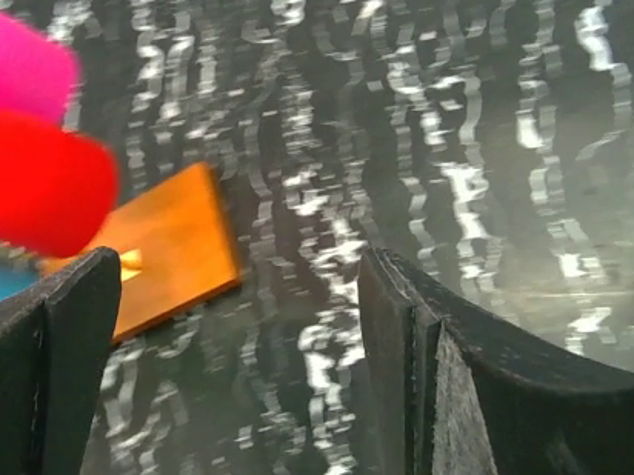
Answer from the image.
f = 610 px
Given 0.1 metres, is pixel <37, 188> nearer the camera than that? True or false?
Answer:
false
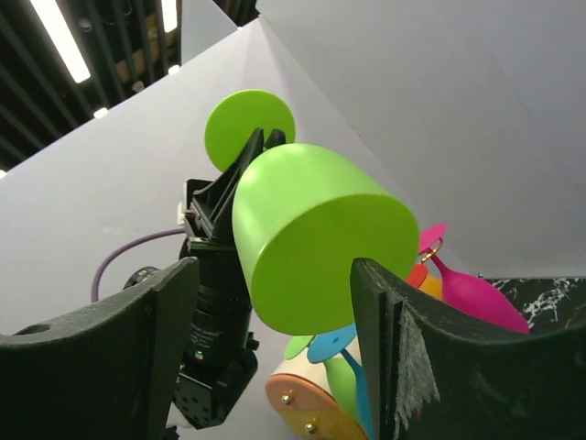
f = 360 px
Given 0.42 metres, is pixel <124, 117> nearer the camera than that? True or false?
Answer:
false
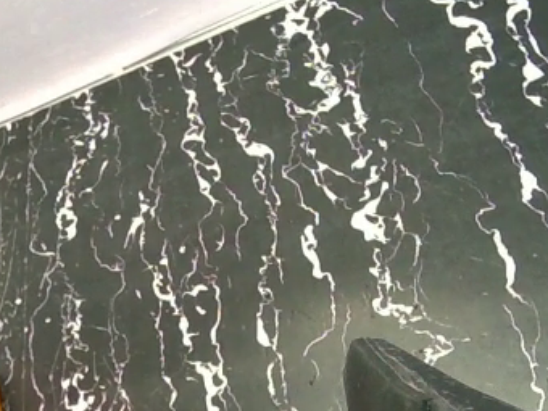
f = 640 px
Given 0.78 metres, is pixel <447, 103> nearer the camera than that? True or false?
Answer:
true
